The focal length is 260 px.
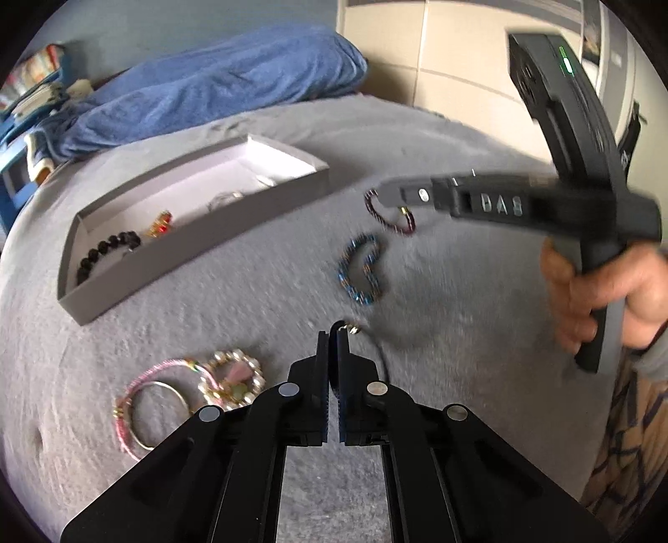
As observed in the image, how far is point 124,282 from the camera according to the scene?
157 millimetres

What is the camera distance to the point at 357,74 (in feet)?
2.609

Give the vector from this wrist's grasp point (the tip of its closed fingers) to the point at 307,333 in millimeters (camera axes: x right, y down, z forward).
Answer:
(-17, 1, 29)

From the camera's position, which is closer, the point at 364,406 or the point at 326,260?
the point at 364,406

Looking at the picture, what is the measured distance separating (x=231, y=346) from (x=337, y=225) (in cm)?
14.6

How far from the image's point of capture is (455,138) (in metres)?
0.522

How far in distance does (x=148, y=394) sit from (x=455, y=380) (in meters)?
0.194

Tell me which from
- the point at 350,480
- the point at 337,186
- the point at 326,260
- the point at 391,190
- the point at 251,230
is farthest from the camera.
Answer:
the point at 337,186

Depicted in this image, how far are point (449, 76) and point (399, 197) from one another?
4.730 feet

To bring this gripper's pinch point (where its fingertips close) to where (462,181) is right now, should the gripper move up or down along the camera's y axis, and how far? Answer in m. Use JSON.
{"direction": "up", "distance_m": 0.081}

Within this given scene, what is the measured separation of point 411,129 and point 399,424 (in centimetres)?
64.9

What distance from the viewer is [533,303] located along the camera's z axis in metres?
0.181

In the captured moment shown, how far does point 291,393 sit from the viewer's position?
0.075m

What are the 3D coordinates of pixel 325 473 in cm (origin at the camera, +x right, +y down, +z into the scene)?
(-0.4, 9.8, 10.1)

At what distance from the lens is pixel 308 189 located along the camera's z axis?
25.0 cm

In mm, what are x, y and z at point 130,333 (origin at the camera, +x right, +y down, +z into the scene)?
(-153, 43, 145)

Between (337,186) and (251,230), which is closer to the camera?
(251,230)

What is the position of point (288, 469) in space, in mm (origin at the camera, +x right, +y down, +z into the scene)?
(-23, 97, 102)

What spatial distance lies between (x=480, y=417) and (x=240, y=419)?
13.3cm

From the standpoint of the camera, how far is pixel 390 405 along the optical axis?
68 mm

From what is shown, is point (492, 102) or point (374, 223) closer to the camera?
point (374, 223)

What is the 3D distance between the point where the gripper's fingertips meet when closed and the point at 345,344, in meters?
0.026

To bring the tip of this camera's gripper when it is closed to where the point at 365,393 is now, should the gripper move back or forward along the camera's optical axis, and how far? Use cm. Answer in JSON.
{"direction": "back", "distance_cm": 5.8}

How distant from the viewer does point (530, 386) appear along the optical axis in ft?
0.420

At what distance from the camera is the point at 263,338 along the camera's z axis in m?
0.155

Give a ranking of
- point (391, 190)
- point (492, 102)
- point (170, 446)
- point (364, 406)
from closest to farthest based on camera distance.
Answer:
point (170, 446), point (364, 406), point (391, 190), point (492, 102)

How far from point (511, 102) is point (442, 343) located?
1.334 meters
